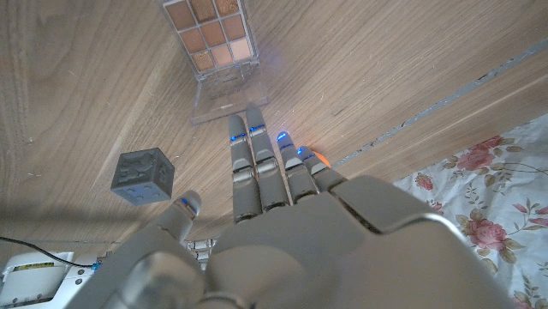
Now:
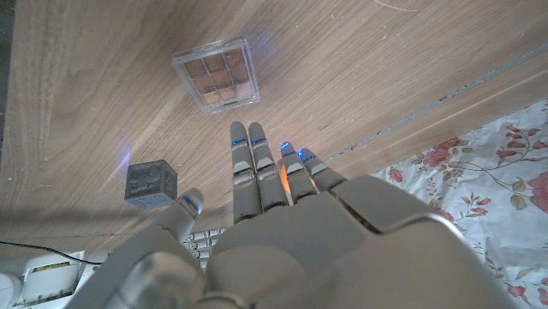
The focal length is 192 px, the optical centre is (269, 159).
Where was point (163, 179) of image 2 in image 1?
[156, 169]
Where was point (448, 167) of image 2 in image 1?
[491, 170]
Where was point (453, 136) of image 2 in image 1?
[493, 134]
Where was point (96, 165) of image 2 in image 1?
[85, 150]
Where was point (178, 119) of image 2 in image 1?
[169, 92]
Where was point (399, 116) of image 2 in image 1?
[428, 101]
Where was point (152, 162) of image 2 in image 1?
[146, 150]
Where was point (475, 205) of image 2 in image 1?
[534, 215]
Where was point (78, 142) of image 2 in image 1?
[62, 119]
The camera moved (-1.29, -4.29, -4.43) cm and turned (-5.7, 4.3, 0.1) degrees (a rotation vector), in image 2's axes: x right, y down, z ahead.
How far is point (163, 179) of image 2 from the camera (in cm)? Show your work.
Same point in image 1: (156, 169)
Lens distortion: small
Corrected for the turn = (156, 169) rotated by (5.7, -4.3, -0.1) degrees = (136, 150)
Parallax in y = 150 - 179 = -29 px
Pixels from centre = 150 - 159 = -9 px
Depth = (focal length * move down - pixels from centre * move ahead) / parallax = (192 * (-4.29) - (-9) * (-4.43)) / (-29) = (-823.68 - 39.87) / (-29) = -863.55 / (-29) = 29.8 cm
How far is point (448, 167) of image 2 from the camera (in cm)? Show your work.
Same point in image 1: (491, 170)
Lens distortion: small
Corrected for the turn = (491, 170) rotated by (5.7, -4.3, -0.1) degrees = (460, 150)
Parallax in y = 150 - 167 = -17 px
Pixels from centre = 150 - 159 = -9 px
Depth = (focal length * move down - pixels from centre * move ahead) / parallax = (192 * (-4.29) - (-9) * (-4.43)) / (-17) = (-823.68 - 39.87) / (-17) = -863.55 / (-17) = 50.8 cm
